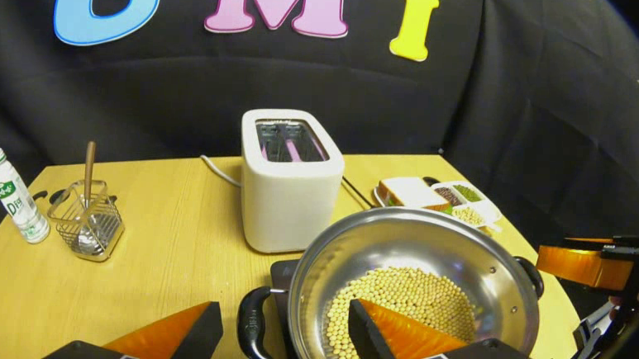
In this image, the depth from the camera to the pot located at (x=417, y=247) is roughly 301 millimetres.
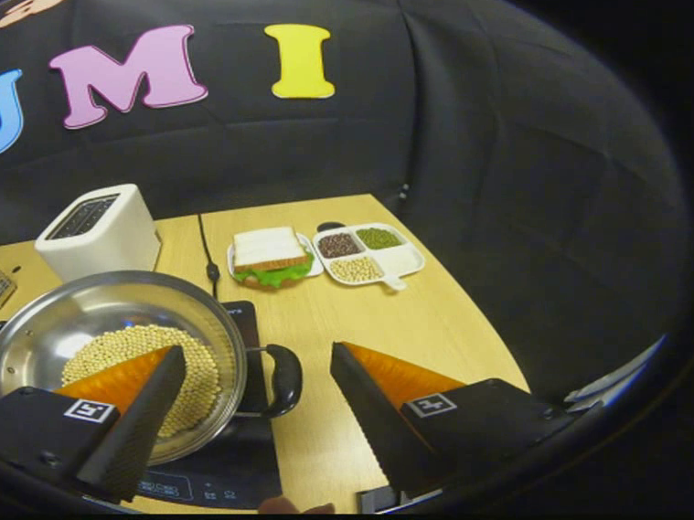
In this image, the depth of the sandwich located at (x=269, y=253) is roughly 364 millimetres.
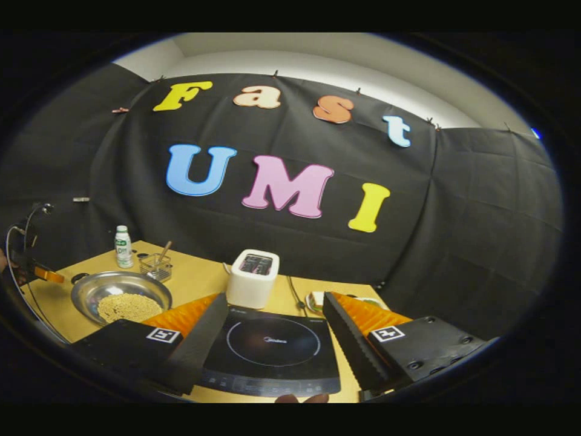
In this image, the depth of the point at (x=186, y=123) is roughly 692 millimetres.
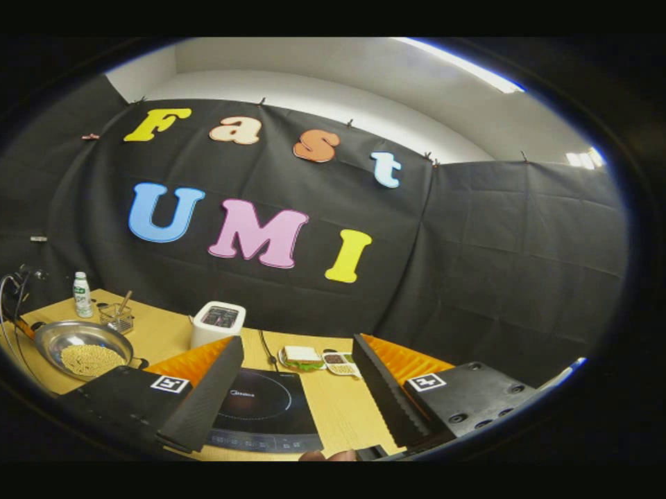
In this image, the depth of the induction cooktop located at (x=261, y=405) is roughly 279 millimetres.
